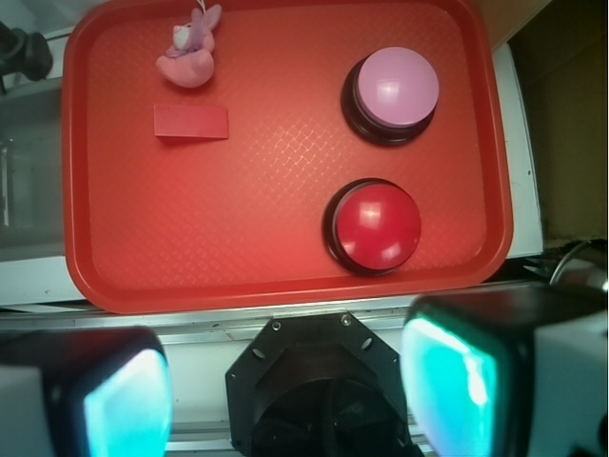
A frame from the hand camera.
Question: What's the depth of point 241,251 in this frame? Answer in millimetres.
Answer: 302 mm

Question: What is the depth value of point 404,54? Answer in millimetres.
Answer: 276 mm

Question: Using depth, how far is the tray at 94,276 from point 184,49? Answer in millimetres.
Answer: 230 mm

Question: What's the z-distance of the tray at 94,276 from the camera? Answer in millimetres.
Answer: 293 mm

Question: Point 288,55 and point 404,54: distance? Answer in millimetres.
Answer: 112 mm

